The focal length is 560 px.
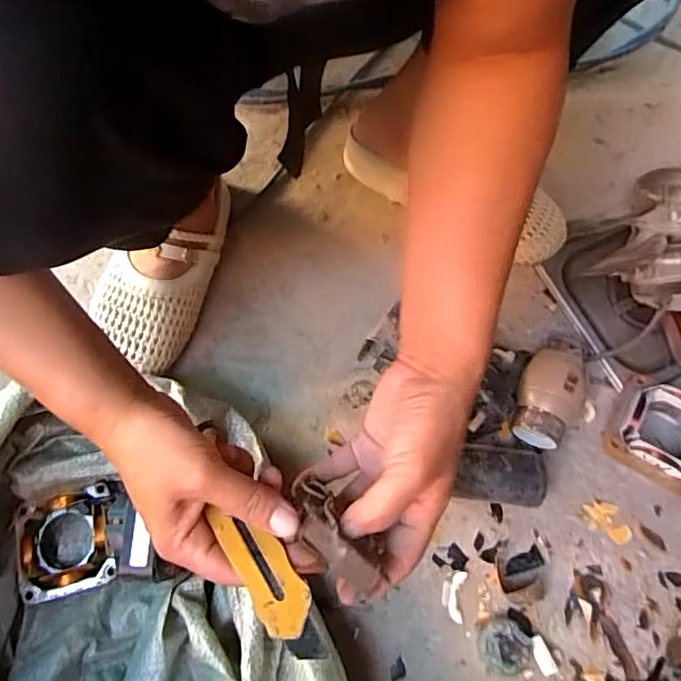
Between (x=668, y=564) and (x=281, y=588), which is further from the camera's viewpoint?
(x=668, y=564)

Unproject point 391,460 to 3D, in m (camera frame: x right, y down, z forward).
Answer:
(0.027, 0.067, 0.332)

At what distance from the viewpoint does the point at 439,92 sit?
0.324 metres

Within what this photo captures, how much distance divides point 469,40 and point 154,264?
339 mm

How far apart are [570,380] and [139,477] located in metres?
0.364

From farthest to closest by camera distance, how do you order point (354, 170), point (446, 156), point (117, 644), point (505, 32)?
point (354, 170), point (117, 644), point (446, 156), point (505, 32)

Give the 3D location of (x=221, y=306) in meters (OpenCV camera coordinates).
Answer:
(-0.128, -0.037, 0.575)

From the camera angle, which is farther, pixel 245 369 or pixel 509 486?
pixel 245 369

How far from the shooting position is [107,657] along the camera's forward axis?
0.449m

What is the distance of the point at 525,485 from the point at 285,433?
0.209 meters

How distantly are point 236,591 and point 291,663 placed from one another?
0.061 meters

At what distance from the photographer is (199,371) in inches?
21.81

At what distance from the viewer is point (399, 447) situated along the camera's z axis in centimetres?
33.4

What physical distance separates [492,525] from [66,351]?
1.250 ft

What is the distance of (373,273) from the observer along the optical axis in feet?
1.929

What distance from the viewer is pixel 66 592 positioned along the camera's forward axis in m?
0.452

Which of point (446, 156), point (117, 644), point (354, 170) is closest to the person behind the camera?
point (446, 156)

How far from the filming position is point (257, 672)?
408 mm

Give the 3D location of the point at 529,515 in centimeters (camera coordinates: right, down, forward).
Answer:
(15.9, 14.8, 51.8)

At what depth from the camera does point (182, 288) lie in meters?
0.521

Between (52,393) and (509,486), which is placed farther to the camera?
(509,486)

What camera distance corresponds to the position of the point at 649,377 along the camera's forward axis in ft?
1.768

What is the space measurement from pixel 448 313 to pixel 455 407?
5.6cm
